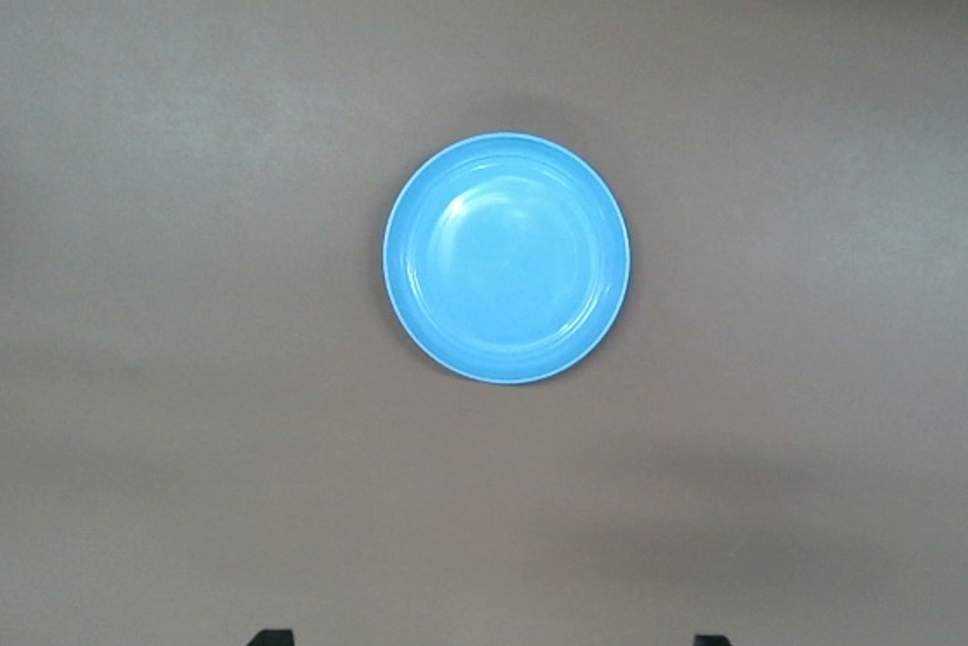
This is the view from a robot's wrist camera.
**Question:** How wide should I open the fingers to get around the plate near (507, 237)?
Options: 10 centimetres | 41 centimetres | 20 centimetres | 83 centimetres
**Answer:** 20 centimetres

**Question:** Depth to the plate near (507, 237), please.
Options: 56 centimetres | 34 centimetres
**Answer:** 56 centimetres

